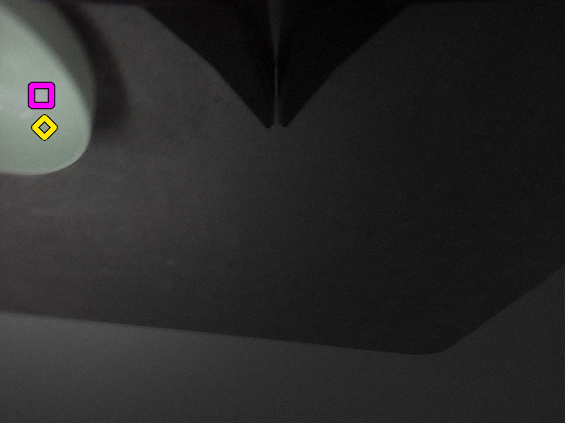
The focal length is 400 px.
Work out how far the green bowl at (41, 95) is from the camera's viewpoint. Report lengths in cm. Roughly 26.5cm
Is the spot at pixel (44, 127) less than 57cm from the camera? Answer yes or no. Yes
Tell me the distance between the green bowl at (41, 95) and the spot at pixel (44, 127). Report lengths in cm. Roughly 2.1cm
